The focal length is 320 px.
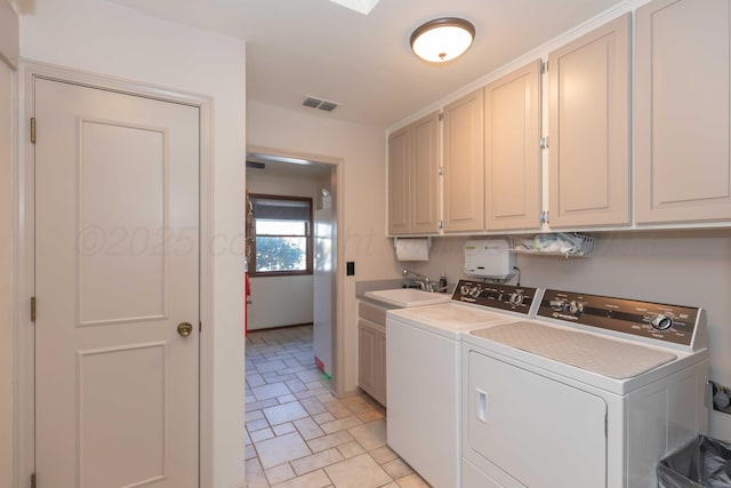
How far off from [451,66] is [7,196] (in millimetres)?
2330

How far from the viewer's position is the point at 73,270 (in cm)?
148

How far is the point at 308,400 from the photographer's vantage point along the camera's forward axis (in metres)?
2.87

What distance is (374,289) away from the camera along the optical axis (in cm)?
308

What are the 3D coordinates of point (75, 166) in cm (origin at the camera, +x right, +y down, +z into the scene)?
(-133, -36, 148)

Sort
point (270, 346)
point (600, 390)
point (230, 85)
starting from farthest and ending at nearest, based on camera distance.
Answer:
point (270, 346), point (230, 85), point (600, 390)

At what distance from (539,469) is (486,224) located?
133 centimetres

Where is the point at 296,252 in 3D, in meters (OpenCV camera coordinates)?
(-1.17, 0.14, 5.46)

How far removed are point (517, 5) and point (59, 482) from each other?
10.0 ft

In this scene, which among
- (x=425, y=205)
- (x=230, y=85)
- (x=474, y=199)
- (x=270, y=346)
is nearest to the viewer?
(x=230, y=85)

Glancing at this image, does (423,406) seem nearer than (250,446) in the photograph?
Yes

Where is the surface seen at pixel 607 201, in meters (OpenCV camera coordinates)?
(1.14, -0.20, 1.52)

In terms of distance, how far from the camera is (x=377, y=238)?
3.12m

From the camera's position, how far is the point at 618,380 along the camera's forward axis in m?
1.09

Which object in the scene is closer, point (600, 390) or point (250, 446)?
point (600, 390)

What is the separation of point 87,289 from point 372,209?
217cm

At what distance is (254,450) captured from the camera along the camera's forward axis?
2.17m

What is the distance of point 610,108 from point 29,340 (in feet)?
9.22

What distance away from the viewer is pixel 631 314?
5.01 ft

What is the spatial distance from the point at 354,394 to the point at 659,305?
2.36 metres

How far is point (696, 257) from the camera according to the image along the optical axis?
1504mm

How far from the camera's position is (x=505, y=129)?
1.97 m
